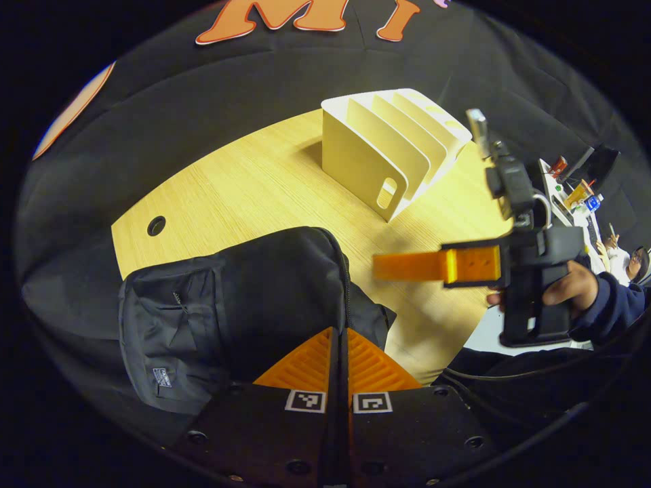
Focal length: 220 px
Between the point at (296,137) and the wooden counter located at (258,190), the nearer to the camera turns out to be the wooden counter located at (258,190).
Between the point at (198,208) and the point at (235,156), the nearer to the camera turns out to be the point at (198,208).
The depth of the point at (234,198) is 421 mm.
